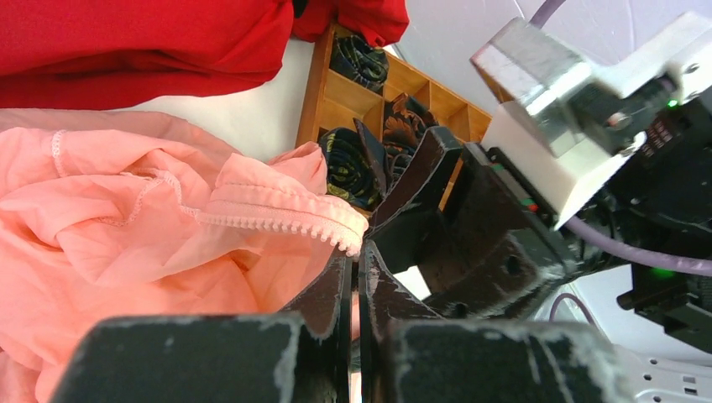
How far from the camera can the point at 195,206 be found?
9.66 inches

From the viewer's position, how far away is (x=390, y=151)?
43.8cm

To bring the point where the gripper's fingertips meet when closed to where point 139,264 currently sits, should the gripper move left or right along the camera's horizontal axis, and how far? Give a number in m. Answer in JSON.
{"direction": "left", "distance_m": 0.131}

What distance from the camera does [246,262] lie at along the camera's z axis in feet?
0.95

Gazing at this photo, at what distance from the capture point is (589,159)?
135 mm

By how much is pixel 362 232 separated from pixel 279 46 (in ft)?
0.92

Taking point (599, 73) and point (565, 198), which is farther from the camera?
point (565, 198)

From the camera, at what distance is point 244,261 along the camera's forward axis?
29.1 cm

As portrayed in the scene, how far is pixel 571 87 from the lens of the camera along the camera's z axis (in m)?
0.12

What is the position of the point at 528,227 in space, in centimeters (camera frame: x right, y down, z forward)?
(6.6, 1.0, 14.3)

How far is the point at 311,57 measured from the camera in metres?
0.49

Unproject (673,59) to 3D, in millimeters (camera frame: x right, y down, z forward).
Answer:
(94, -43, 108)

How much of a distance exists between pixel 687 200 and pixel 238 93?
39.7 centimetres

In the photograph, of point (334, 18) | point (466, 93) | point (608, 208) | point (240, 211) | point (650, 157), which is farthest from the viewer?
point (466, 93)

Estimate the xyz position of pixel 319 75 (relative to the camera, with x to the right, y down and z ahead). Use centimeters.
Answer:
(-5.1, -15.4, 43.7)

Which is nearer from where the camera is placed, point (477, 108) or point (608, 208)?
point (608, 208)

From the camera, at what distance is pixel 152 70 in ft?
1.11

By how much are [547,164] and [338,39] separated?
38.9 cm

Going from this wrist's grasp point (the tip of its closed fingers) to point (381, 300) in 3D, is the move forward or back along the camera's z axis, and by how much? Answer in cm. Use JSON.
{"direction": "back", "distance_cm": 6.4}

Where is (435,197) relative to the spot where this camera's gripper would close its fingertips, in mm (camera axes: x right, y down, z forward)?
(40, -21, 38)

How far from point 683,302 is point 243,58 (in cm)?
36.5

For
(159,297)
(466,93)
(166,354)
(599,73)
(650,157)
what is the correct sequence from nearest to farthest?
(166,354) → (599,73) → (650,157) → (159,297) → (466,93)

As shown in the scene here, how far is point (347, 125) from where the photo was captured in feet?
1.58

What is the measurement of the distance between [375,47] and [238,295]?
0.36m

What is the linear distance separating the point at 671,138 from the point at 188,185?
0.884ft

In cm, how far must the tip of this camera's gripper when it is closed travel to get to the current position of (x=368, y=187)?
25.1
